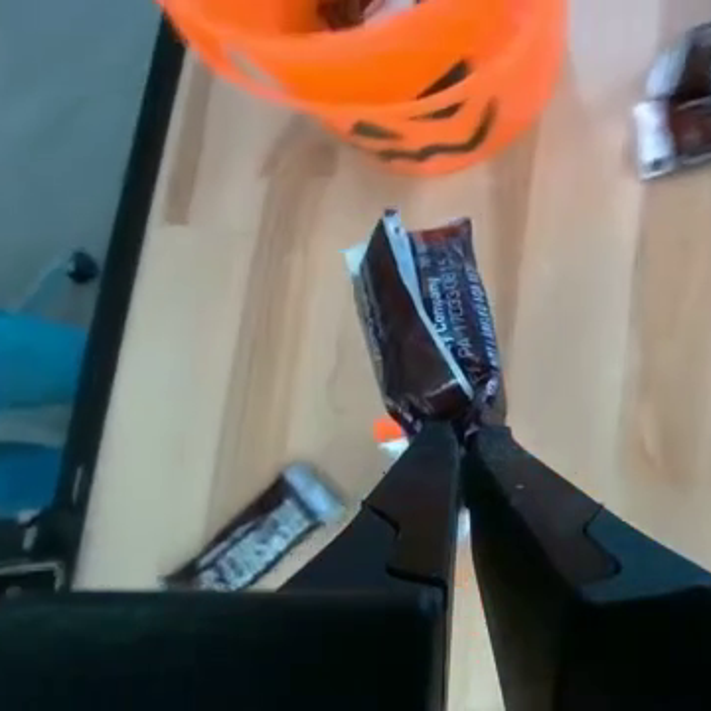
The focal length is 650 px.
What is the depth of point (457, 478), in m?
0.087
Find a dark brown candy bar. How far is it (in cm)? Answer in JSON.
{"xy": [295, 504], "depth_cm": 25.9}
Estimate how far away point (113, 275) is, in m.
0.319
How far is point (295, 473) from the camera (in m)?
0.264
